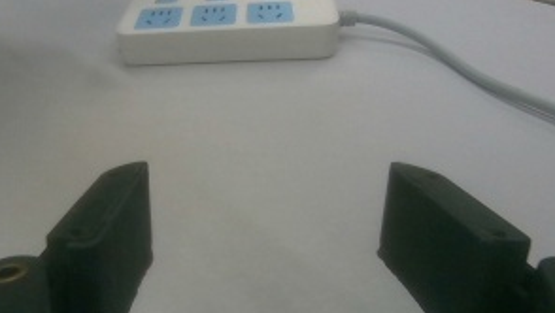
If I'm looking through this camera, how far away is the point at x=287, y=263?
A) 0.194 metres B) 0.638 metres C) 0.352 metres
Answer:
A
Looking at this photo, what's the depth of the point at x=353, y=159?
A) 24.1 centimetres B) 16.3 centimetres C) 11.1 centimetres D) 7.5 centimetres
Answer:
A
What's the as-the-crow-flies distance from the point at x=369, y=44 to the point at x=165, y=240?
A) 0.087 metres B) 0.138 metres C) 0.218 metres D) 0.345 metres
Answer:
C
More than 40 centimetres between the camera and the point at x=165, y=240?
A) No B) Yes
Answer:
A
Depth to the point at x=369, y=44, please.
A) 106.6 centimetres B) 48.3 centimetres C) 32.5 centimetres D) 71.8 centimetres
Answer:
C
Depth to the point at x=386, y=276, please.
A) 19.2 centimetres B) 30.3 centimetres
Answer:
A
